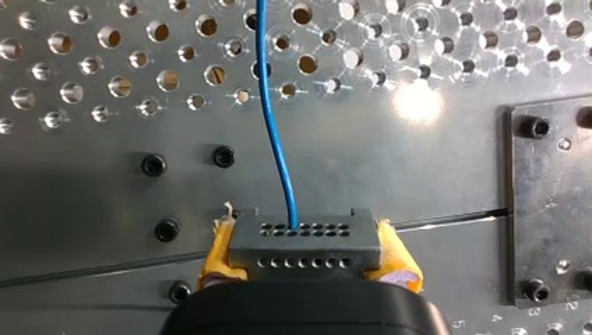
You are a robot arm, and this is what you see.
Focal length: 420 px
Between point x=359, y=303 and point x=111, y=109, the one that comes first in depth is point x=359, y=303.
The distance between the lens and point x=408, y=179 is 196 mm.
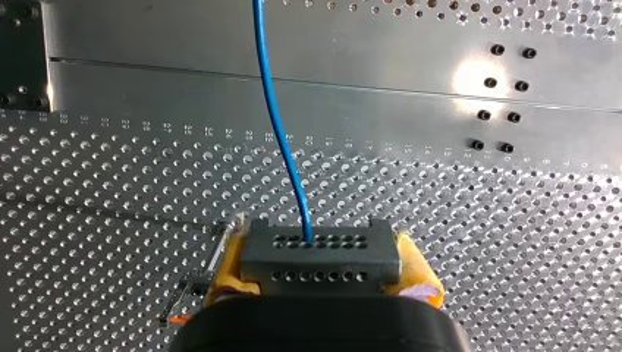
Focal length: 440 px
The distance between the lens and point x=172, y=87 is 422 mm.
